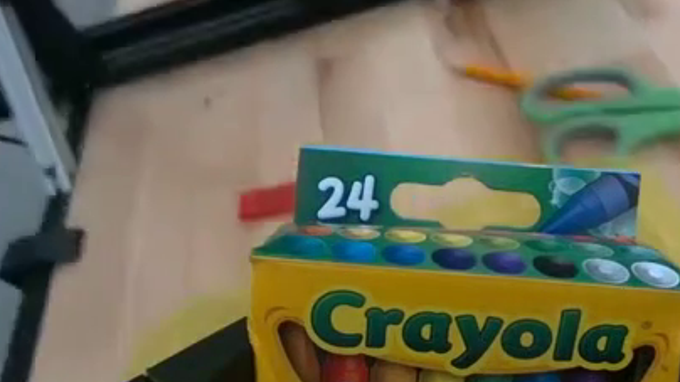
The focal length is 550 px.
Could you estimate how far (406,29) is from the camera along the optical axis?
0.435m

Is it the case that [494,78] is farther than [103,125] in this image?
No

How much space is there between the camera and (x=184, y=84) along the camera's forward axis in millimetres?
470

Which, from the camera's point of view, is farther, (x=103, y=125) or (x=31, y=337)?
(x=103, y=125)

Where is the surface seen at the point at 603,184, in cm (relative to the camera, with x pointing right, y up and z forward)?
(5.6, 0.2, 11.2)

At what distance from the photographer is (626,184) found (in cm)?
11.1

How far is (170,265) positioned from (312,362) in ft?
0.939

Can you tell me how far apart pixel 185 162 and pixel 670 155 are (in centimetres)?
31.9

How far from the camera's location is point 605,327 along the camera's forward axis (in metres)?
0.081

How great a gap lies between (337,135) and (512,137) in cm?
11.8

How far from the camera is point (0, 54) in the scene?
0.420 meters

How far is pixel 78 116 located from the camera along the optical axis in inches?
18.58

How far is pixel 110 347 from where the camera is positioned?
33.1 cm

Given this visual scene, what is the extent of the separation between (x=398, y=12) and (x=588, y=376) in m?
0.409

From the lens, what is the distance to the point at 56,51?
0.459 meters

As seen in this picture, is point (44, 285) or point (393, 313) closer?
point (393, 313)

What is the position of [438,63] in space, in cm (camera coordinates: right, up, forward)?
(7.2, 9.2, 39.9)

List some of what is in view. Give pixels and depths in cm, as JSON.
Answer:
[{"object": "crayon box", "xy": [477, 357], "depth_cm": 8.4}]
